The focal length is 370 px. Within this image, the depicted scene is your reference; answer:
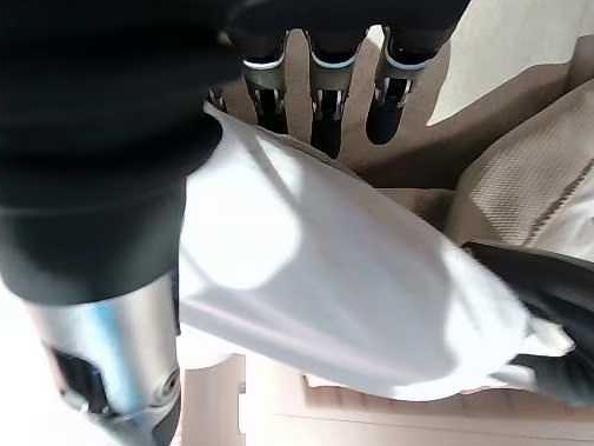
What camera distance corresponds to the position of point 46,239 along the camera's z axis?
0.068 metres

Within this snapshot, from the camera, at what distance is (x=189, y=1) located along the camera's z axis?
5.8 cm

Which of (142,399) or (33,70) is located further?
(142,399)

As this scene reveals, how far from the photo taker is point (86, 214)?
0.223 feet

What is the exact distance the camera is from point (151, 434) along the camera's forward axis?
97 mm

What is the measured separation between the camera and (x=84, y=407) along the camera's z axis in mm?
86

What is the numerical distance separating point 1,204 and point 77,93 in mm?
22

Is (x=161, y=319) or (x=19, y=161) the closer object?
(x=19, y=161)

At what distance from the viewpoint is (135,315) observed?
0.092 m

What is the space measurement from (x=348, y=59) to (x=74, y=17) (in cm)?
10.9

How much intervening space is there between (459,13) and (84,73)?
0.093m

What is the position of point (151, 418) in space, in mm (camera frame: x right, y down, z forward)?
(-39, 52, 95)

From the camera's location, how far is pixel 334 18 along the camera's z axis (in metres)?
0.092

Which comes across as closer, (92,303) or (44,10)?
(44,10)

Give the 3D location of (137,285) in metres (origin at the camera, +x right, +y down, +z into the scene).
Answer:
(-0.039, 0.015, 0.089)

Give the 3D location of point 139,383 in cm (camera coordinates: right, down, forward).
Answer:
(-4.2, 4.2, 9.4)

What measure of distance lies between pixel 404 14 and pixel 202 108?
5.8cm

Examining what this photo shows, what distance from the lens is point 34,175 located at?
0.057 meters

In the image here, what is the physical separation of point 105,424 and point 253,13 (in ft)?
0.335

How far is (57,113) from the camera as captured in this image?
2.38 inches
